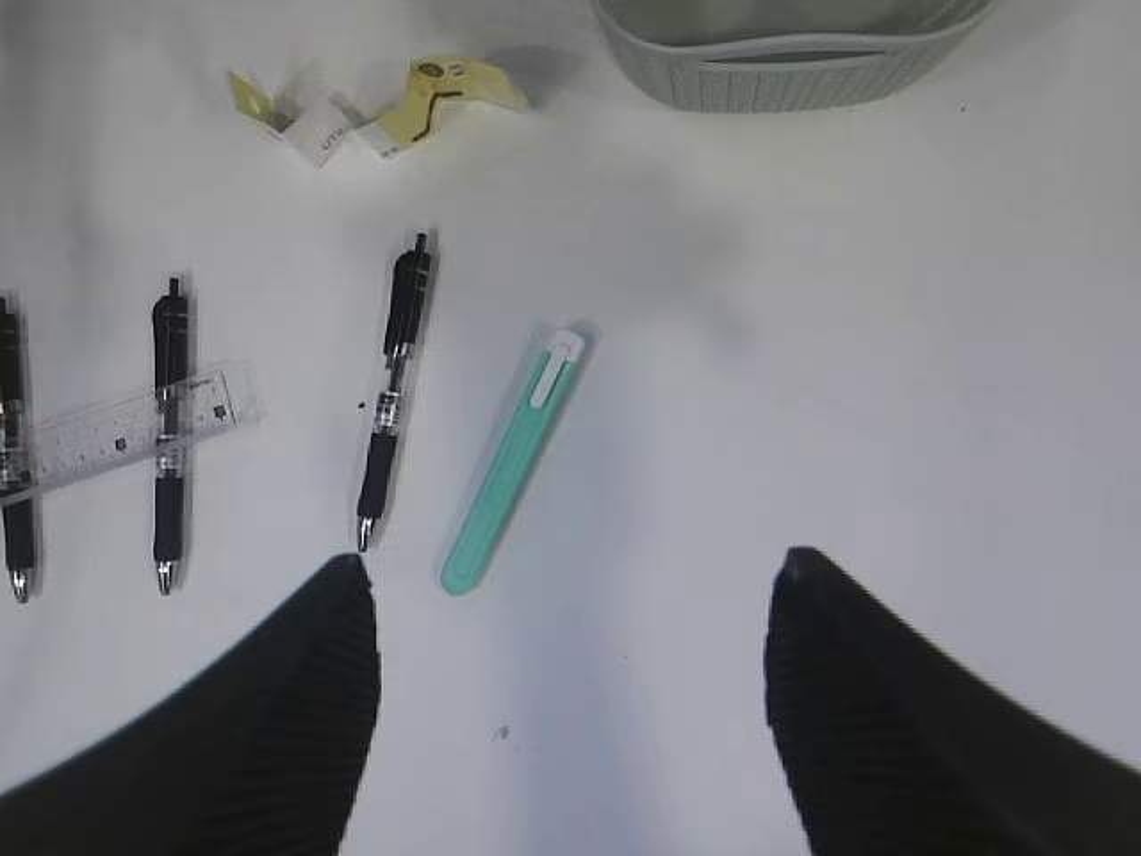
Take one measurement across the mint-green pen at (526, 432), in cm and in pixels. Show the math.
Physical size: about 12.7 cm
Edges: (453, 592), (573, 331)
Apparent size = sqrt((573 - 453)^2 + (592 - 331)^2) = 287 px
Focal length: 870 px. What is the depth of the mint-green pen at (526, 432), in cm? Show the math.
Distance = focal length * physical size / apparent size = 870 * 12.7 / 287 = 38.5 cm
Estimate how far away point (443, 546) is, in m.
0.397
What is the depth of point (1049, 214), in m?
0.371
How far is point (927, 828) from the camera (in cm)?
7.2
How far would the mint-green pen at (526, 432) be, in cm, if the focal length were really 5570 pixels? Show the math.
Distance = focal length * physical size / apparent size = 5570 * 12.7 / 287 = 246.5 cm
